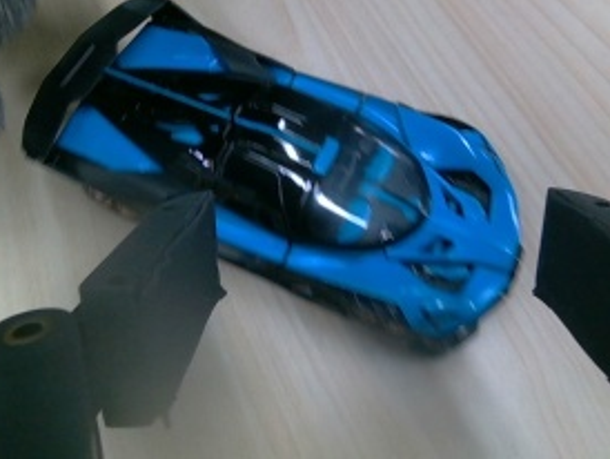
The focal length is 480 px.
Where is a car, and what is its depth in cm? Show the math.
Location: (366, 210)
Edge pixels: (56, 67), (515, 266)
Apparent span = √((515 − 56)² + (266 − 67)²) = 500 px
True span ≈ 14.9 cm
Depth = focal length × true span / apparent span = 480 × 14.9 / 500 = 14.3 cm
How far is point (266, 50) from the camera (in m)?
0.192
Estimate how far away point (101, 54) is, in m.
0.150
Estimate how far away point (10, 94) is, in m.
0.182
